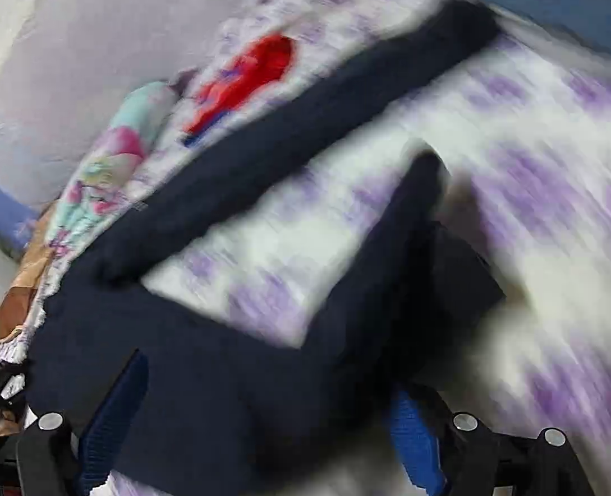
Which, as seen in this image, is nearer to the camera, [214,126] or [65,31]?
[214,126]

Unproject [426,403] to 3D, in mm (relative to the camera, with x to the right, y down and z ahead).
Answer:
(34, 42, 84)

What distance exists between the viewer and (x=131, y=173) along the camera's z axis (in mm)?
672

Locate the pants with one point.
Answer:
(200, 357)

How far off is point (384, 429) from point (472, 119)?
172 millimetres

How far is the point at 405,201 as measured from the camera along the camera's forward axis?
135mm

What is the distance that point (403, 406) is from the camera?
8.9 cm

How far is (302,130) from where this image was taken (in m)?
0.269

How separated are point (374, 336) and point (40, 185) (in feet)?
4.746

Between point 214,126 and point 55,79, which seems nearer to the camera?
point 214,126

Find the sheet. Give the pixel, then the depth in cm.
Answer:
(537,273), 11.2 cm

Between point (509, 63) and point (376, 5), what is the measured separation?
0.319 m

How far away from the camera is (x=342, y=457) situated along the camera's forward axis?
0.389ft

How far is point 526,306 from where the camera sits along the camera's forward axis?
108 mm

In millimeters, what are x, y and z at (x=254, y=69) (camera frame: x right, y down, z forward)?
(-73, -284, 492)

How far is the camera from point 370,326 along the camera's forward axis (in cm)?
11.2

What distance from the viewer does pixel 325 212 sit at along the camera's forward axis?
0.221 meters

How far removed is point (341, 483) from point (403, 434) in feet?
0.158
